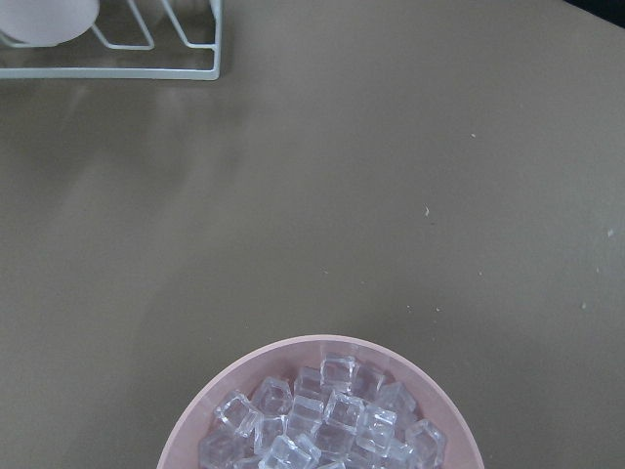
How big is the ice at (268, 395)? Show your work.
True size ~ 2.8 cm
Edges: (255, 391), (291, 403)
Apparent size = sqrt((291 - 255)**2 + (403 - 391)**2) = 38 px
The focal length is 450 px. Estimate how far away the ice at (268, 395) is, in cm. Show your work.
Distance from the camera = focal length * true size / apparent size = 450 * 2.8 / 38 = 33.2 cm
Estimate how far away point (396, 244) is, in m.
0.395
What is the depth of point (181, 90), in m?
0.416
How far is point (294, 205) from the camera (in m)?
0.398
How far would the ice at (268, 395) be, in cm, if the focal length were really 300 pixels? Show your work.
Distance from the camera = focal length * true size / apparent size = 300 * 2.8 / 38 = 22.1 cm
